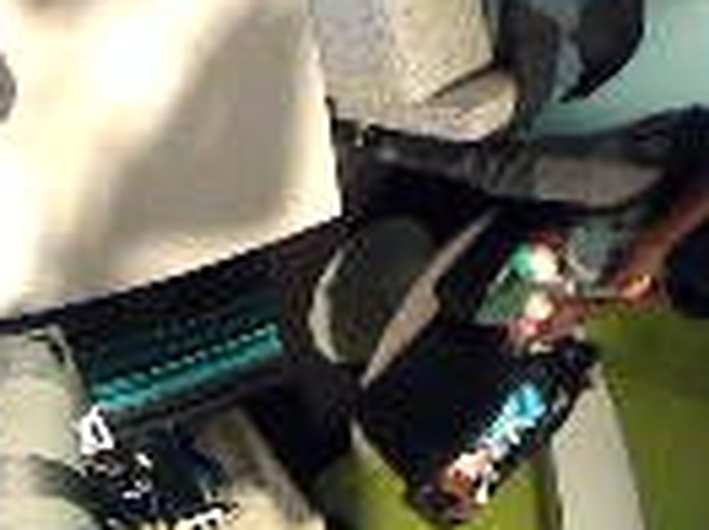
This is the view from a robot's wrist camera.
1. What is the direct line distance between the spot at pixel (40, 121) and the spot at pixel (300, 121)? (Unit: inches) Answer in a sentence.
As the crow flies, the spot at pixel (40, 121) to the spot at pixel (300, 121) is 9.7 inches.
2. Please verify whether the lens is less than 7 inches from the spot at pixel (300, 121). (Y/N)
N
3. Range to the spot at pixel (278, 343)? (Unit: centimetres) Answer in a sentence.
The spot at pixel (278, 343) is at a depth of 55.1 centimetres.
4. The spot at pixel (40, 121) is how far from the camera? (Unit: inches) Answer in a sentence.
From the viewpoint of this photo, the spot at pixel (40, 121) is 9.7 inches away.
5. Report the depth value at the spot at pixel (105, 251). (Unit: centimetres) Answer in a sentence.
Along the camera's viewing axis, the spot at pixel (105, 251) is 32.9 centimetres out.
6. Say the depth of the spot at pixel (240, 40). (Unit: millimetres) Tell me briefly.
The spot at pixel (240, 40) sits 319 millimetres from the camera.
